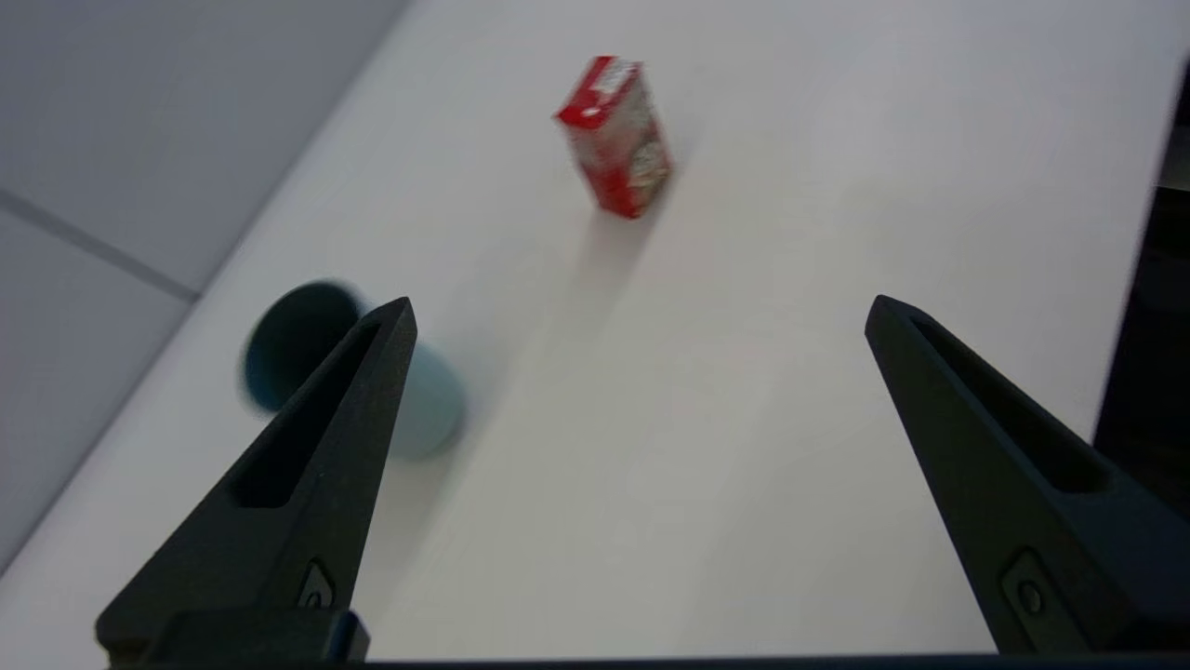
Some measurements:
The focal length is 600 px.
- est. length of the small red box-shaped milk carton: 9.2 cm
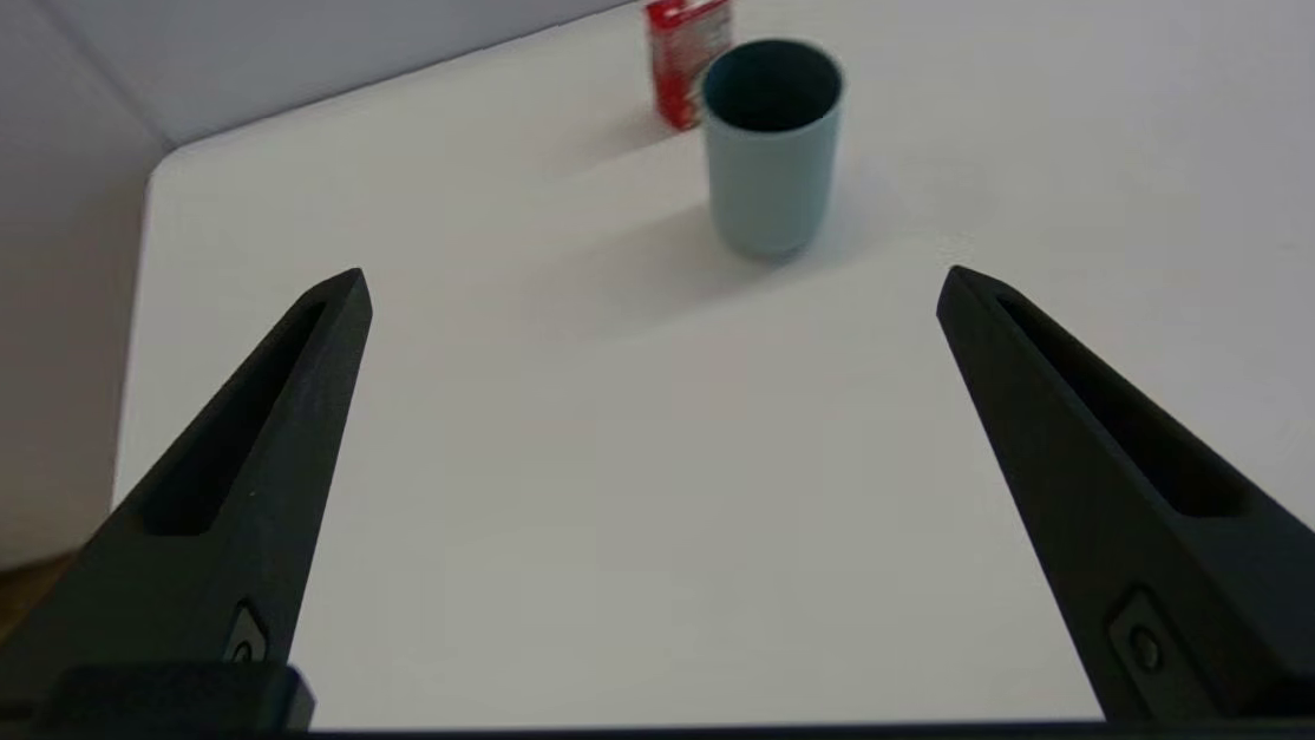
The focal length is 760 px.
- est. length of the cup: 11.6 cm
